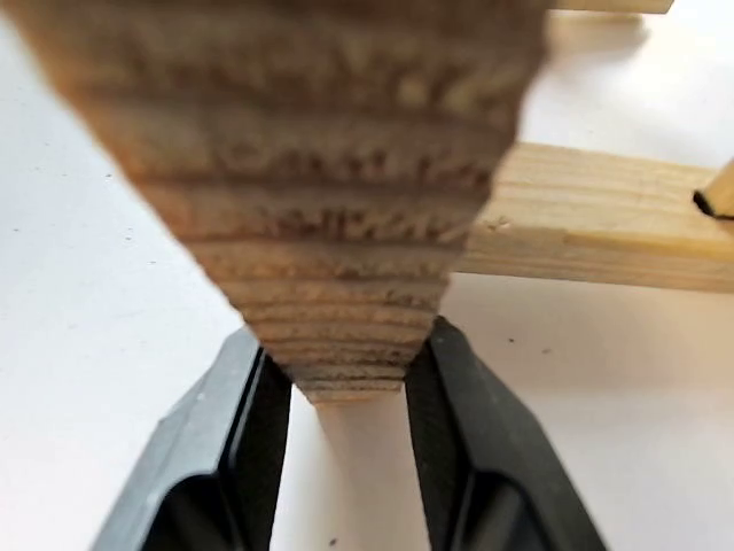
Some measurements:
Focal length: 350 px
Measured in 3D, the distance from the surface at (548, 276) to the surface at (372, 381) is 2.8 inches.
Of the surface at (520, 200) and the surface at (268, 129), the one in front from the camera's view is the surface at (268, 129).
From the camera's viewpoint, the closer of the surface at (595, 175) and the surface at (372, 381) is the surface at (372, 381).
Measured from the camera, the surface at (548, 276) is 4.5 inches away.
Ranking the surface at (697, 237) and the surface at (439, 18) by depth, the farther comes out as the surface at (697, 237).
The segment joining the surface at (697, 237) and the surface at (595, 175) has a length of 1.3 inches.
